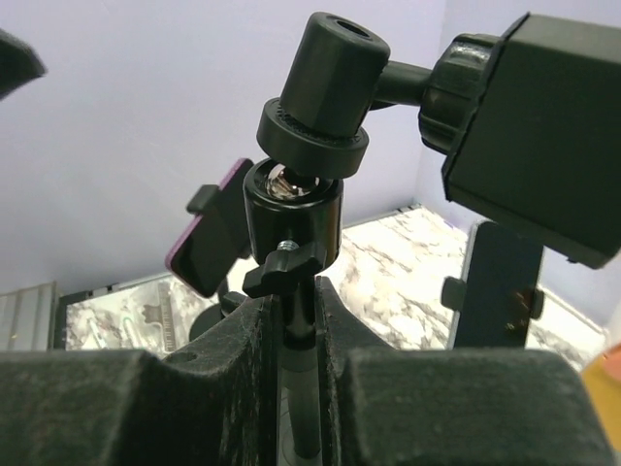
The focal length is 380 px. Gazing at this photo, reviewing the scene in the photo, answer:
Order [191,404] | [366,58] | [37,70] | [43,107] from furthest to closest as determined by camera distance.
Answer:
[43,107], [37,70], [366,58], [191,404]

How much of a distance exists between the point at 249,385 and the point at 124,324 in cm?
56.6

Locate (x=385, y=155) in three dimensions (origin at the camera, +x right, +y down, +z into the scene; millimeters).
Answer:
(152, -168, 799)

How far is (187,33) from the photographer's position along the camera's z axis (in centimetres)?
52.1

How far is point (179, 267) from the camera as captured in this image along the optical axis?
14.03 inches

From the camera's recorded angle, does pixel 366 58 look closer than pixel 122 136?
Yes

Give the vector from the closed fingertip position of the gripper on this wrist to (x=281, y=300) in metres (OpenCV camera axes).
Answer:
(-0.004, 0.002, -0.025)

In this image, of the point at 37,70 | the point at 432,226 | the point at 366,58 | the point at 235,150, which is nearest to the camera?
the point at 366,58

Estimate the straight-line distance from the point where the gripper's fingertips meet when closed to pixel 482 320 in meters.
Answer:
0.219

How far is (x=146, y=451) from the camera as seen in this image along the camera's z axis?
0.120ft

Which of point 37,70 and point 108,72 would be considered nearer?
point 37,70

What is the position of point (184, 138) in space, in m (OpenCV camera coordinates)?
(-0.202, -0.153, 0.594)

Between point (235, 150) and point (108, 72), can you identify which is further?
point (235, 150)

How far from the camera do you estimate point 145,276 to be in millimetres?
688

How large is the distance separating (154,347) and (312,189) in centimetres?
49.7

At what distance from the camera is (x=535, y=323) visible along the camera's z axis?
57.3 centimetres

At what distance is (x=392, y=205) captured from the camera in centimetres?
88.8

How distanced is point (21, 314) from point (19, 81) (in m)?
0.539

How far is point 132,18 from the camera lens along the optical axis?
1.592ft

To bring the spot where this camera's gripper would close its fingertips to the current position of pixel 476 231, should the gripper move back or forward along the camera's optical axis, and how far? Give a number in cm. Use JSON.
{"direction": "forward", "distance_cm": 15.5}

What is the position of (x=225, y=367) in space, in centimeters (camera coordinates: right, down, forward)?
(-1.5, 2.2, 6.3)

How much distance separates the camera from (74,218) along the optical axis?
58.2 cm

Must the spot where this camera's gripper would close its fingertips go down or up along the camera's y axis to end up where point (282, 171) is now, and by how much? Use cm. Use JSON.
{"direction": "up", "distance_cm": 3.8}

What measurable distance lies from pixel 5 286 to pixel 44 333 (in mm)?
126

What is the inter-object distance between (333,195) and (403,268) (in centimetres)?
59.1

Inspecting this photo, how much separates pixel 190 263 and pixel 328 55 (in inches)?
12.34

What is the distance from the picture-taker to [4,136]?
0.490 m
